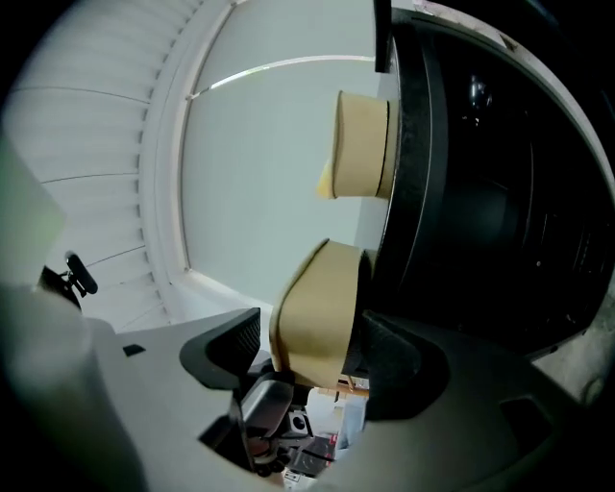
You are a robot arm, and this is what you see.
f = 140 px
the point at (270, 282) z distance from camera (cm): 98.3
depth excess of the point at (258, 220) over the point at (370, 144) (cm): 78.4
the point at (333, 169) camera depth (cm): 11.8
